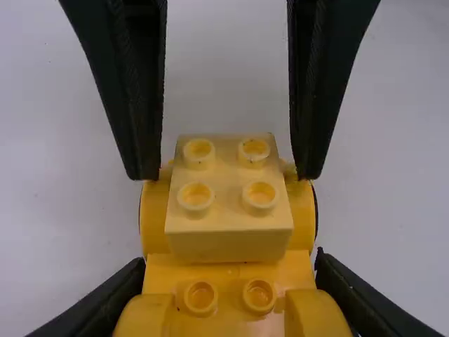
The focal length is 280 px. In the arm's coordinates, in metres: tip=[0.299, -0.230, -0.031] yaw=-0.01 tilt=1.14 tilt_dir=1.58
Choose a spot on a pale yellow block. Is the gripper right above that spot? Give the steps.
Pale yellow block: at (229, 203)
Spot straight below the gripper: (232, 270)
Gap right in the picture ~ 0.000 m
Gap up in the picture ~ 0.005 m
Picture right, in the arm's axes = (cos(yaw), sin(yaw)) = (cos(-0.01), sin(-0.01)) = (1.000, -0.010)
Picture up, in the arm's axes = (-sin(yaw), cos(yaw)) = (0.010, 1.000)
Move = gap right * picture right + gap up * picture up = 0.000 * (1.000, -0.010) + 0.005 * (0.010, 1.000) = (0.000, 0.005) m
New position = tip + move = (0.299, -0.230) + (0.000, 0.005) = (0.299, -0.225) m
Length of the move = sqrt(0.000**2 + 0.005**2) = 0.005 m
Lined up (within 0.02 m)? 0.005 < 0.02, so yes
